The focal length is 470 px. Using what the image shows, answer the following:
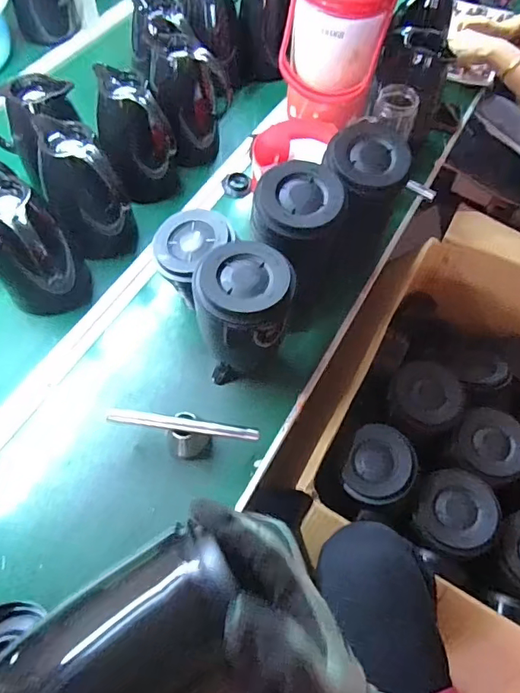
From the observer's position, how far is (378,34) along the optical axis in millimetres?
740

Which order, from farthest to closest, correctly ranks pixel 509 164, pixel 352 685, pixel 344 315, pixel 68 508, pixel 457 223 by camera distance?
pixel 509 164 > pixel 457 223 > pixel 344 315 > pixel 68 508 > pixel 352 685

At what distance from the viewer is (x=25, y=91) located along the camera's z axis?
72.2 cm

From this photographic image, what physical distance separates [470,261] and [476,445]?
377mm

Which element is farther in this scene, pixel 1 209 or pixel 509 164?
pixel 509 164

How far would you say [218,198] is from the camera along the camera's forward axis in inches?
34.97

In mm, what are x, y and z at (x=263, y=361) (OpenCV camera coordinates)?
(6, 22, 705)

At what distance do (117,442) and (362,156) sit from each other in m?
0.528

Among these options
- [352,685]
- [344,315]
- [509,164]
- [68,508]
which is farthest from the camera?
[509,164]

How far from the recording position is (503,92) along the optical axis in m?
1.069

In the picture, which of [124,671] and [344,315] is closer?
[124,671]

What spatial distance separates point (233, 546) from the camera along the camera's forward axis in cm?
27.4

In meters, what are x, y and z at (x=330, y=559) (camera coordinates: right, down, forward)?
(0.084, 0.253, 0.555)

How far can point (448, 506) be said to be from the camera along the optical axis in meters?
0.712

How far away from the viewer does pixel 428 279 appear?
0.961 m

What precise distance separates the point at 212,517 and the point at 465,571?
58.5 centimetres

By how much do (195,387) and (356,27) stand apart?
2.002 ft

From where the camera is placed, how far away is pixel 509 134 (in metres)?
1.105

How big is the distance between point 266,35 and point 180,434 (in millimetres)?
879

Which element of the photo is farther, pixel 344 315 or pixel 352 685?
pixel 344 315

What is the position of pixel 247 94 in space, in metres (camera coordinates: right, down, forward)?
(-0.027, -0.565, 1.045)

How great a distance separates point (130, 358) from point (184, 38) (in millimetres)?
553

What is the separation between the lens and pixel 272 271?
57.0 centimetres
